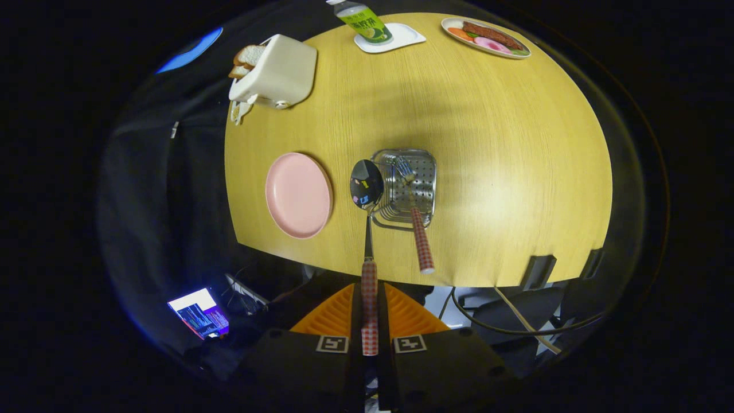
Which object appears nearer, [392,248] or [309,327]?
[309,327]

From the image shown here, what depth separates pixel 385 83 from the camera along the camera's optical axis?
0.267 metres

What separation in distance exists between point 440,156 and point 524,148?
14.7 cm

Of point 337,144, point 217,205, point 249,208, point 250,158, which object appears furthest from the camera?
point 217,205

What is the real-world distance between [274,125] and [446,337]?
55.7 centimetres

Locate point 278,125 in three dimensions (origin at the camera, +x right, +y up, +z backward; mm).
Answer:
(-241, 263, -391)

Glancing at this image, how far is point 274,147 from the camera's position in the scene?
411 millimetres

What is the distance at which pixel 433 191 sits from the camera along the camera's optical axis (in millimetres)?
274

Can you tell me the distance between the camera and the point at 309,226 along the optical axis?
0.406 meters

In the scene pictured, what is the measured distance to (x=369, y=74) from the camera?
271 mm

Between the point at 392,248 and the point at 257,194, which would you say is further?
the point at 257,194

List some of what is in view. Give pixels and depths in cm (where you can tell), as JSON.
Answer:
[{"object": "fork", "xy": [417, 223]}, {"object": "wooden table", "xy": [516, 172], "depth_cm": 21.9}, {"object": "spoon", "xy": [367, 229]}, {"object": "wire cutlery holder", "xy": [426, 172]}, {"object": "bottle", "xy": [362, 19]}, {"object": "pink plate", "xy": [298, 195], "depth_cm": 40.2}]

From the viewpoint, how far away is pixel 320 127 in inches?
13.59

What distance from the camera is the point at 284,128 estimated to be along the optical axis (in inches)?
15.18

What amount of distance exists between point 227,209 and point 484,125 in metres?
1.235

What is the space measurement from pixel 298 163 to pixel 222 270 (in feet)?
3.673

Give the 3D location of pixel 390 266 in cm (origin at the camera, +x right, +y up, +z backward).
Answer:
(3.7, -11.8, -35.5)

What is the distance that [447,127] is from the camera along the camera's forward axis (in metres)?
0.250
